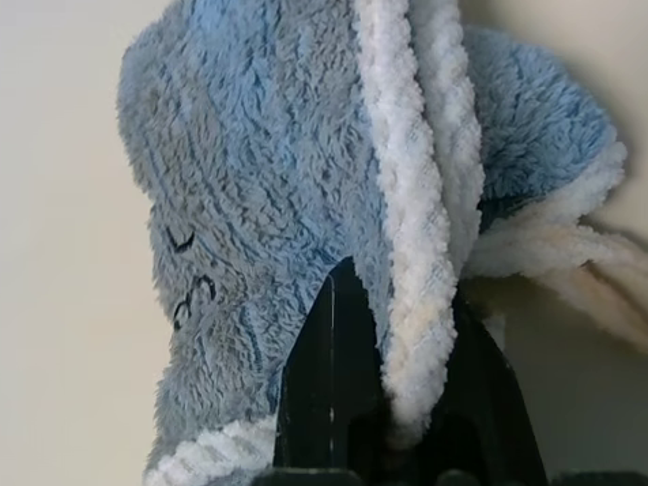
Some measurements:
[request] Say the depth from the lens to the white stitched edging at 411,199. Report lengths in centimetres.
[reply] 8.6
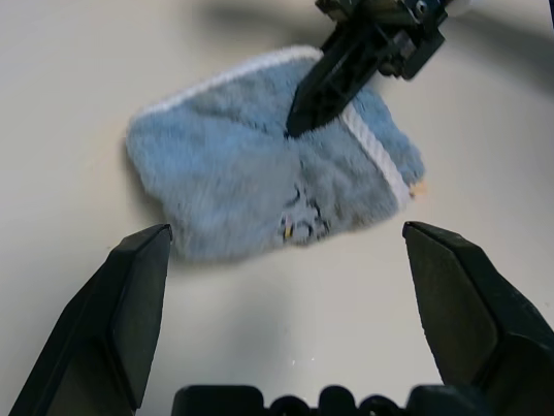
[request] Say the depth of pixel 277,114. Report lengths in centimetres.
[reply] 23.0
